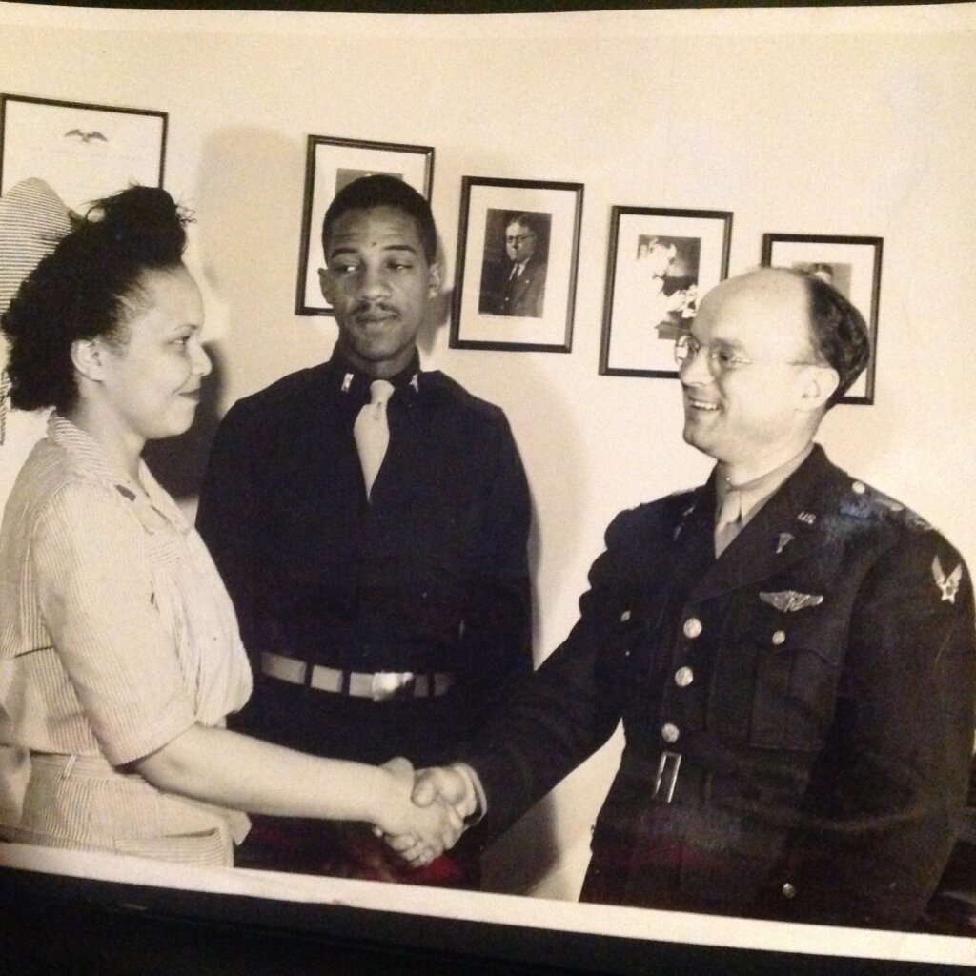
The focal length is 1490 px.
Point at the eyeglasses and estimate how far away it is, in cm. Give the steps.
Position in the image: (723, 357)
Edge pixels: (675, 350), (821, 365)
Apparent span = sqrt((821 - 675)^2 + (365 - 350)^2) = 147 px
True span: about 18.6 cm
Depth = focal length * true span / apparent span = 1490 * 18.6 / 147 = 188.5 cm
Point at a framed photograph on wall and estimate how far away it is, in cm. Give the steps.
Position in the image: (330, 180)
Edge pixels: (294, 312), (382, 144)
Apparent span = sqrt((382 - 294)^2 + (312 - 144)^2) = 190 px
True span: about 25.0 cm
Depth = focal length * true span / apparent span = 1490 * 25.0 / 190 = 196.1 cm
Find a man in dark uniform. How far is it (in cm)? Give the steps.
Position in the image: (373, 537)
Edge pixels: (363, 873), (377, 175)
Apparent span = sqrt((377 - 363)^2 + (873 - 175)^2) = 698 px
True span: about 90.8 cm
Depth = focal length * true span / apparent span = 1490 * 90.8 / 698 = 193.8 cm
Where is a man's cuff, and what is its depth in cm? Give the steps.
Position in the image: (473, 794)
Edge pixels: (464, 762), (480, 822)
Apparent span = sqrt((480 - 464)^2 + (822 - 762)^2) = 62 px
True span: about 7.9 cm
Depth = focal length * true span / apparent span = 1490 * 7.9 / 62 = 189.9 cm
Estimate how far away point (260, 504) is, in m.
1.96
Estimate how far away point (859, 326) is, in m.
1.89
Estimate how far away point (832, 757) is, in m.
1.83
